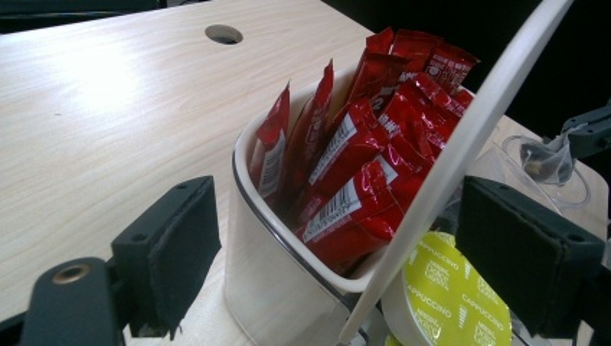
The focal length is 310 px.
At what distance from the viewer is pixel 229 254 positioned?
0.16m

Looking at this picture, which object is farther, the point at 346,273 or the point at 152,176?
the point at 152,176

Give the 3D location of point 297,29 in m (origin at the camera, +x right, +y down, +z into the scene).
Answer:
(-0.013, -0.221, 0.480)

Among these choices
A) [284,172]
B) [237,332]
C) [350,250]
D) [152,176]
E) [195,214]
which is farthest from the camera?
[152,176]

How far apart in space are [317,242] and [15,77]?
1.086 feet

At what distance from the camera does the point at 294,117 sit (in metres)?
0.14

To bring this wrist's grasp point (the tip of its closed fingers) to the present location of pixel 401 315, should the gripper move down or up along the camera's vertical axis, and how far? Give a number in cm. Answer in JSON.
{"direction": "down", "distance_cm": 4.7}

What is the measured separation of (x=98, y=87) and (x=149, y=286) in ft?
1.01

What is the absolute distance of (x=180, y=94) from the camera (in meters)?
0.32

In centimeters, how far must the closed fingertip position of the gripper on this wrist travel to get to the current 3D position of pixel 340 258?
2.4

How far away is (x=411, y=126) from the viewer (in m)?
0.13

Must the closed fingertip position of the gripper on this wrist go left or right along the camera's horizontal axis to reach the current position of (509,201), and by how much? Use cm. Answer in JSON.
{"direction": "right", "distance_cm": 3.4}

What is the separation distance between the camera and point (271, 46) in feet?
1.40

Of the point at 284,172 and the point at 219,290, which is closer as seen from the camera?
the point at 284,172

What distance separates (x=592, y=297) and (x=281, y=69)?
0.39m

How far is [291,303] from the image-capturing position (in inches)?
4.73

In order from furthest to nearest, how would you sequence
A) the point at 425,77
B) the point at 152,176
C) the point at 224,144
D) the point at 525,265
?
the point at 224,144, the point at 152,176, the point at 425,77, the point at 525,265

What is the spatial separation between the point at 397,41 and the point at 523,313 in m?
0.14

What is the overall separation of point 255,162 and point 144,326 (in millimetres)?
57

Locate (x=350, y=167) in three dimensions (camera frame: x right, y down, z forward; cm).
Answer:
(1.7, -0.2, 12.1)

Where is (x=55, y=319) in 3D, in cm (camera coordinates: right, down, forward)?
(-4.0, 2.4, 5.0)

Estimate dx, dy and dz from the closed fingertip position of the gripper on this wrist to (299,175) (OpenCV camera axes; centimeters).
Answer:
(-1.3, -0.7, 3.0)

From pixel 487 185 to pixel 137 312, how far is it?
0.279ft

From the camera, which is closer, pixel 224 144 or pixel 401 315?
pixel 401 315

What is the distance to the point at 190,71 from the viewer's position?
0.35 metres

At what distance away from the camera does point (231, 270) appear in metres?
0.16

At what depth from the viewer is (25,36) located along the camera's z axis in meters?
0.32
